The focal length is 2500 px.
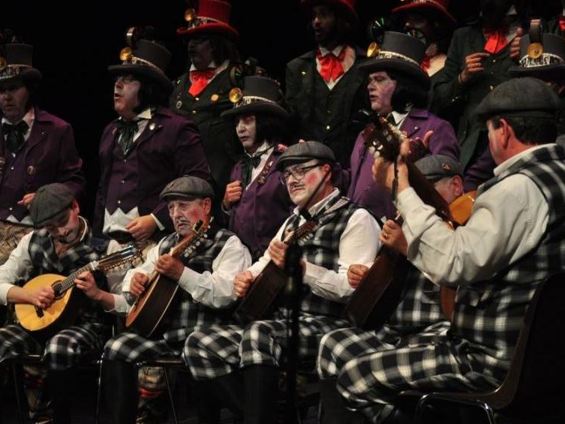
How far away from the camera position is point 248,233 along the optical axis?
43.2 feet

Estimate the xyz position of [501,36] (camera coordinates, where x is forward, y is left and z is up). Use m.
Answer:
(13.11, -1.15, 0.92)

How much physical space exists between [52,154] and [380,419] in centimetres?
629

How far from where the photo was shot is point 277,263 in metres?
11.2

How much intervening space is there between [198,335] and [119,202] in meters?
2.63

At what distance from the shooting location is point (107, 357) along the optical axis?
12.1 m

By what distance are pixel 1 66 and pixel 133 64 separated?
1.14 metres

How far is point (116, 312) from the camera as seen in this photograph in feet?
42.4

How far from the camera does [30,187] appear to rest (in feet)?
47.4

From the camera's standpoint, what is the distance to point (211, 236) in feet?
40.8

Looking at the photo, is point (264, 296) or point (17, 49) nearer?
point (264, 296)

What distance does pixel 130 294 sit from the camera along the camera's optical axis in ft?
40.9

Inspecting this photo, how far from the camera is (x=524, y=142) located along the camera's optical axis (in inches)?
321

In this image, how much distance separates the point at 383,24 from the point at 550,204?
6367 mm

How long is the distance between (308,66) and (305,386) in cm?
245

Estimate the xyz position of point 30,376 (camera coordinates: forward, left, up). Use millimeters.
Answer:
(13334, 1348, -879)

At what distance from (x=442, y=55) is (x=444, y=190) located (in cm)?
296

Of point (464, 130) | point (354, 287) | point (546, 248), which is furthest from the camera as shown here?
point (464, 130)

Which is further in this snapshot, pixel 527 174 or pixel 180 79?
pixel 180 79

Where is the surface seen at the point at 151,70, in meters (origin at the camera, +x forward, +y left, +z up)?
(14.02, 0.73, 0.79)

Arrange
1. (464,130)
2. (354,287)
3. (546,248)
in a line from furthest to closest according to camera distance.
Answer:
1. (464,130)
2. (354,287)
3. (546,248)

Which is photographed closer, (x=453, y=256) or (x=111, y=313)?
(x=453, y=256)

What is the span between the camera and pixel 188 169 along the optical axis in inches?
546
